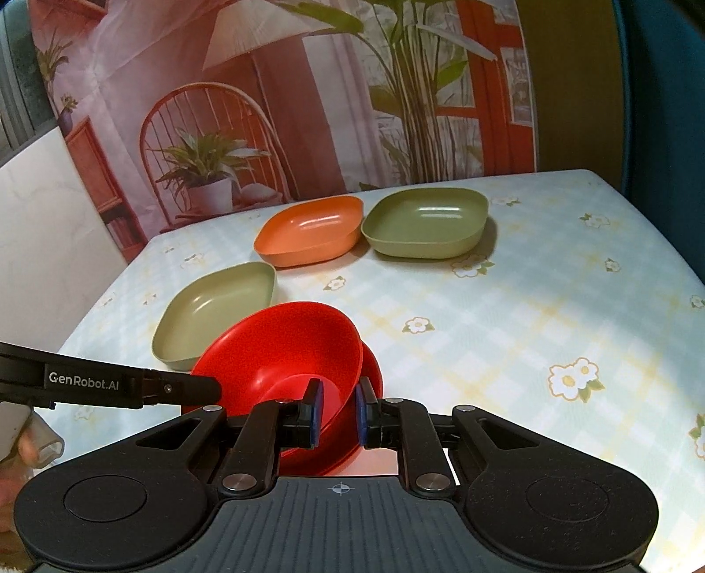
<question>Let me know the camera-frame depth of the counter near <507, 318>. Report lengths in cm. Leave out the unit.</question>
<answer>25.7</answer>
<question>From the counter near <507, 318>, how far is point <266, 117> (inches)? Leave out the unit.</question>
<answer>23.2</answer>
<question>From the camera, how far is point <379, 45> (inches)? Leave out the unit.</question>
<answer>17.2</answer>
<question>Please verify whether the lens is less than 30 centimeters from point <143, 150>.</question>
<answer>No</answer>
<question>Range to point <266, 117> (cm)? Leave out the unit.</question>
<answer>58.2</answer>
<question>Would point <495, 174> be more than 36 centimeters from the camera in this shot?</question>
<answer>Yes</answer>
